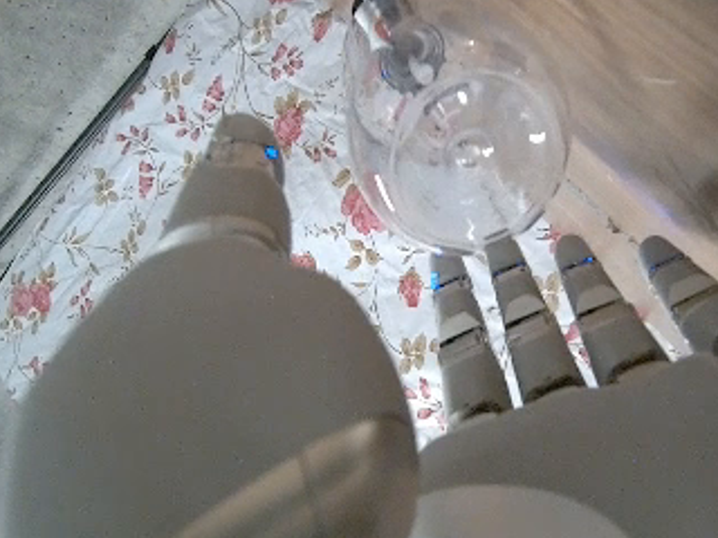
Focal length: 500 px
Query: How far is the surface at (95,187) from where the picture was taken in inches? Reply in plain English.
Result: It's roughly 37.3 inches from the lens.
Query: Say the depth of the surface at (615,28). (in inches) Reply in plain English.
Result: That's 4.4 inches.
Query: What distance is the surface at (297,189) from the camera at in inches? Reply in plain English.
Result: Roughly 29.3 inches from the viewpoint.
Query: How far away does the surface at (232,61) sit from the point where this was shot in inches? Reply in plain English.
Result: Roughly 33.1 inches.
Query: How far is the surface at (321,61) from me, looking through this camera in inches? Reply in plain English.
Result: Its depth is about 30.2 inches.
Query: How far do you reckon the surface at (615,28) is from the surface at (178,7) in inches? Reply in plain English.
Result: Estimated: 39.7 inches.
